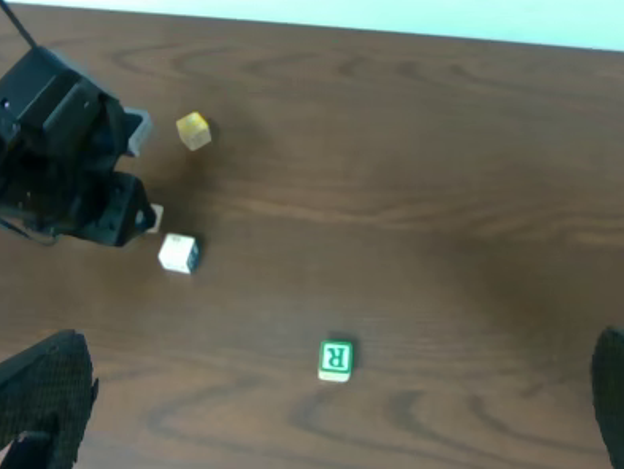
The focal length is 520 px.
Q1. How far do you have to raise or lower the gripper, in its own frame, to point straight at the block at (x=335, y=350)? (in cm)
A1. 28.3 centimetres down

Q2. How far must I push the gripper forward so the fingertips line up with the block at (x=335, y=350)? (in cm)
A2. 31.1 centimetres

